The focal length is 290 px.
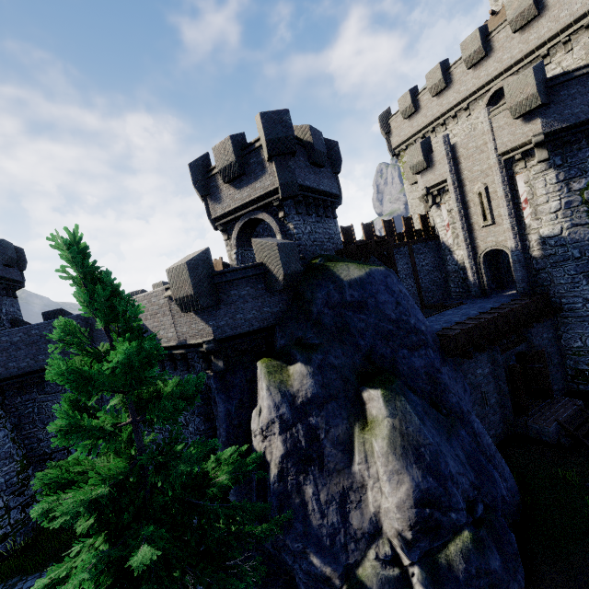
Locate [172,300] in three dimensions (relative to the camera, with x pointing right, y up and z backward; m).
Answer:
(-5.15, -0.25, -12.45)

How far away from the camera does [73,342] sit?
6430 millimetres

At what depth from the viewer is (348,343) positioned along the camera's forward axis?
11.1 meters

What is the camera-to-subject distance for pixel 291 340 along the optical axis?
11203 mm

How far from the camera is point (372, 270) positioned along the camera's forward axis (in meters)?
13.0

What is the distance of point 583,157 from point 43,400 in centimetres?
3260

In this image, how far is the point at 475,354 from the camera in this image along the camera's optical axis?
13.8 meters

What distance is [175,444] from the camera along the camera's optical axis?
263 inches

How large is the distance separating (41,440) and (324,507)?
18.0m

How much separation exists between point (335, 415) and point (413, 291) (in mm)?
15020

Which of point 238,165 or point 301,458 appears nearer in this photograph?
point 301,458

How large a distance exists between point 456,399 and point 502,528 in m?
3.98

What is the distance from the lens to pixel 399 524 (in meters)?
8.10

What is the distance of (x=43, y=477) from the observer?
603 cm

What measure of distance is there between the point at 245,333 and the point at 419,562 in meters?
8.61

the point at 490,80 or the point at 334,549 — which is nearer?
the point at 334,549

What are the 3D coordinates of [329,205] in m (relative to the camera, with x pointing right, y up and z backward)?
(2.00, 5.00, -16.59)

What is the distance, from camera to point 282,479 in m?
9.10

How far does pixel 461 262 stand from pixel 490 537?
1712cm

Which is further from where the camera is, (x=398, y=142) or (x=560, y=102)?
(x=398, y=142)

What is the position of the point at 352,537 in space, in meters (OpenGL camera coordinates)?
(1.63, -6.90, -8.35)

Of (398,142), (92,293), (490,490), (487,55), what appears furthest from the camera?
(398,142)

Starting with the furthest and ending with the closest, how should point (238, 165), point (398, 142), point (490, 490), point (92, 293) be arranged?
point (398, 142) → point (238, 165) → point (490, 490) → point (92, 293)
